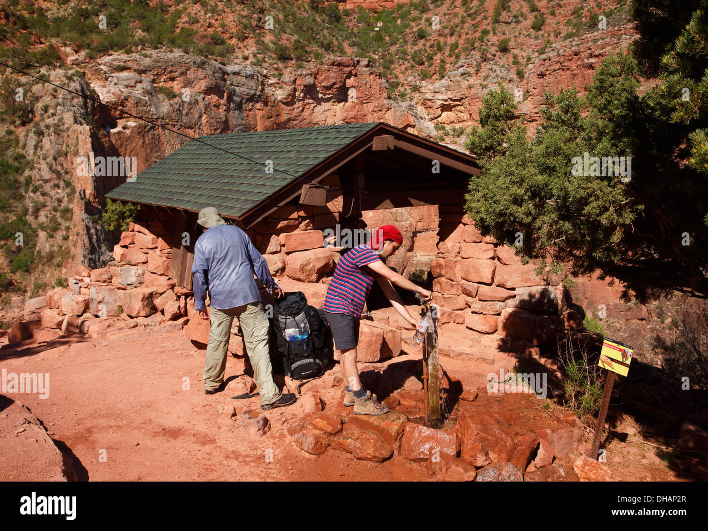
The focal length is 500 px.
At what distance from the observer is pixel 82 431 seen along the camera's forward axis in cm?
470

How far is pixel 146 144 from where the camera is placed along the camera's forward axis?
2244 centimetres

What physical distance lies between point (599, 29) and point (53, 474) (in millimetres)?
36715

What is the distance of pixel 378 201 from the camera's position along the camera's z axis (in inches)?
346

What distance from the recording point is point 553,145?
5.28 m

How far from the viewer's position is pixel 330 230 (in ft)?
25.1

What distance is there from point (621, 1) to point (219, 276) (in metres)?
37.5

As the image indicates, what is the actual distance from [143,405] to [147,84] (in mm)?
23018

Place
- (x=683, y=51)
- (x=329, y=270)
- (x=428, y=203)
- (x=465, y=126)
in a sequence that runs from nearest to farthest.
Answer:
(x=683, y=51) < (x=329, y=270) < (x=428, y=203) < (x=465, y=126)

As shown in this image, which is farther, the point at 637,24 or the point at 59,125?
the point at 59,125

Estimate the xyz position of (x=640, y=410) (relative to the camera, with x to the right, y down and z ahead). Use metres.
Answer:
(3.74, 1.89, 6.50)

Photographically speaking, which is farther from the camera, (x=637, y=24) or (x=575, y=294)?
(x=575, y=294)

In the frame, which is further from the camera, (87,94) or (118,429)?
(87,94)

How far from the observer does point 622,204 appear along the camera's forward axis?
4.86 m

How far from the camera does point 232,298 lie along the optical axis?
16.8 ft

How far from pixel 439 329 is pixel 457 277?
0.92 metres

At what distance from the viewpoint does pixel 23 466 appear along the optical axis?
3.55 metres

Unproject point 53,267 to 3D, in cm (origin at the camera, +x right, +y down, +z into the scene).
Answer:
(-1128, 9, 1864)

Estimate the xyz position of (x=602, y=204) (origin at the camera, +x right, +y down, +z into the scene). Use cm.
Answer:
(237, -58, 474)

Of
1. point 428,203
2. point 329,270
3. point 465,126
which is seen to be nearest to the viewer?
point 329,270

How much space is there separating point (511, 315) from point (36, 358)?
729 cm

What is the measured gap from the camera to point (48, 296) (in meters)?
11.4
